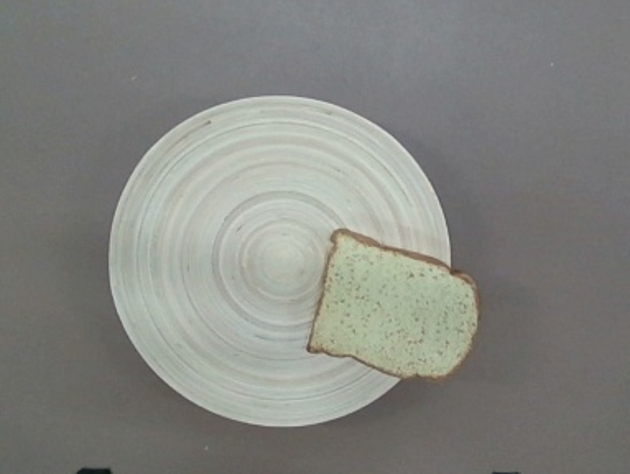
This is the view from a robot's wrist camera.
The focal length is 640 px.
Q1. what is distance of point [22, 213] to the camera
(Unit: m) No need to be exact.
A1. About 0.60 m

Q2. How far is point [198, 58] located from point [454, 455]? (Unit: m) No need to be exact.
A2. About 0.45 m

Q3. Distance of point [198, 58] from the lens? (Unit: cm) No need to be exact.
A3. About 57 cm

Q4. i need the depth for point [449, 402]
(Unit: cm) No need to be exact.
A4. About 62 cm

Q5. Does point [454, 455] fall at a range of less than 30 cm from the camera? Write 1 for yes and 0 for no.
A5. 0

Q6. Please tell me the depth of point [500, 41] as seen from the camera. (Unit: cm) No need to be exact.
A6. About 56 cm

